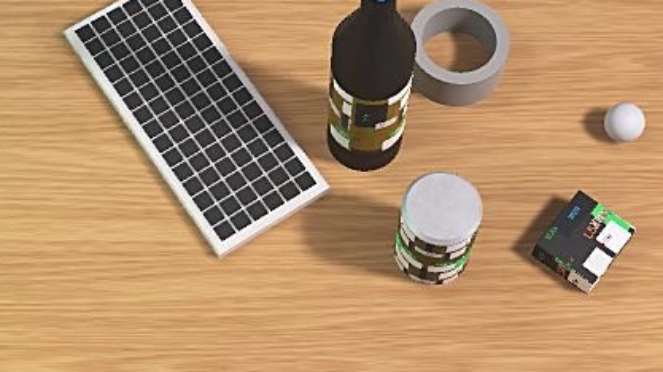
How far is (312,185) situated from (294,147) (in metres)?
0.047

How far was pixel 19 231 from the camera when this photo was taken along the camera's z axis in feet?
4.557

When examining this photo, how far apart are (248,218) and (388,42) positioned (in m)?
0.254

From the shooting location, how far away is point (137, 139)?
4.673ft

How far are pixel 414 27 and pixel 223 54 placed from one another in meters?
0.197

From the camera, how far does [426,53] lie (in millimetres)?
1485

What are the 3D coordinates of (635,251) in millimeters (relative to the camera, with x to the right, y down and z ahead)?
(297, 65, 1398)

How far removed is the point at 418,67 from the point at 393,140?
90mm

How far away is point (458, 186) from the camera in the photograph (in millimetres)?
1301

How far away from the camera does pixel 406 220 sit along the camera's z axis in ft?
4.227

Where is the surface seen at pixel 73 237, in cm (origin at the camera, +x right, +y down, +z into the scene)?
(-25.3, 5.1, 138.8)

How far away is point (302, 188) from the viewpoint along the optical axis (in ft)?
4.586

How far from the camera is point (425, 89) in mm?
1451

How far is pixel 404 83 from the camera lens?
4.220ft
